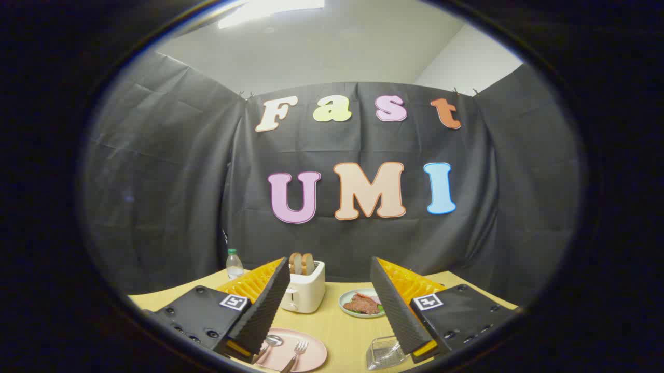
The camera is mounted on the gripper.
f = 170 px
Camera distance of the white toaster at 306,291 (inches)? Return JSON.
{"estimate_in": 15.9}
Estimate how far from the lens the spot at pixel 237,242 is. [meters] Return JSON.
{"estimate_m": 0.810}
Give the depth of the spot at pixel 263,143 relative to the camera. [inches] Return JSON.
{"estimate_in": 35.1}
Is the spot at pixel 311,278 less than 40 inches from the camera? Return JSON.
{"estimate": true}
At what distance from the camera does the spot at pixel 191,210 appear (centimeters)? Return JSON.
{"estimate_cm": 68.8}
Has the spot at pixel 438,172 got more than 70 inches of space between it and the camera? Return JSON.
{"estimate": false}
